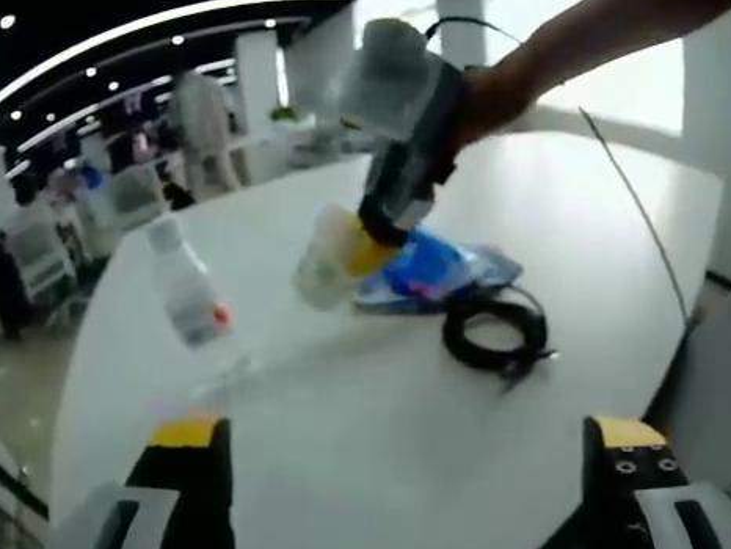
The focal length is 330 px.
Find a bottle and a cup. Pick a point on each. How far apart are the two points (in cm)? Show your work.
Bottle: pixel (185, 292), depth ≈ 23.6 cm
Cup: pixel (323, 250), depth ≈ 28.3 cm
Difference across the image ≈ 11.8 cm
Depth difference = 28.3 - 23.6 = 4.7 cm
Straight-line distance = √(difference across the image² + depth difference²) = √(11.8² + 4.7²) = 12.7 cm
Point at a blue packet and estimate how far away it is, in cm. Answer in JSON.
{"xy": [440, 270], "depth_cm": 37.9}
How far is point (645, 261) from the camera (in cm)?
43.4
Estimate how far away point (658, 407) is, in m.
0.222
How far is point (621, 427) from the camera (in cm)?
8.9
